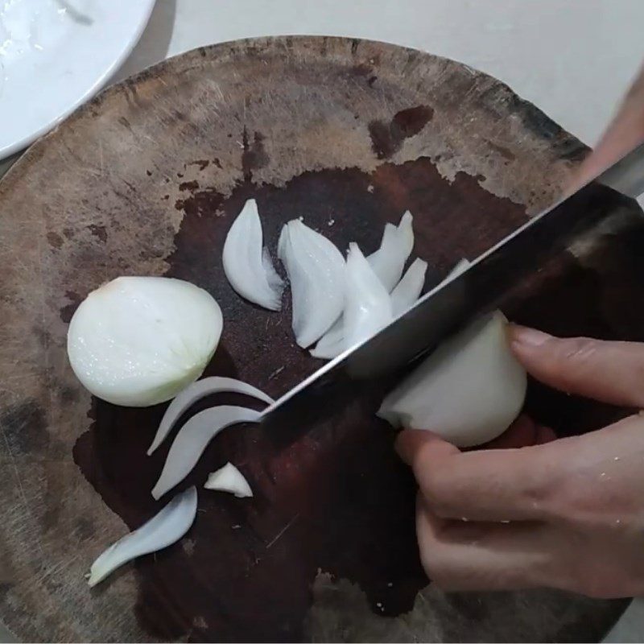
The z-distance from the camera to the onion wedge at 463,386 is 52.3 cm.
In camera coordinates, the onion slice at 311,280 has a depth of 54.7 cm.
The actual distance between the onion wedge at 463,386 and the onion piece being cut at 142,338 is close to 14.6 cm.
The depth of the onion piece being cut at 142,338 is 51.6 cm.
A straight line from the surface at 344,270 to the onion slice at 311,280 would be 1.6 cm long.
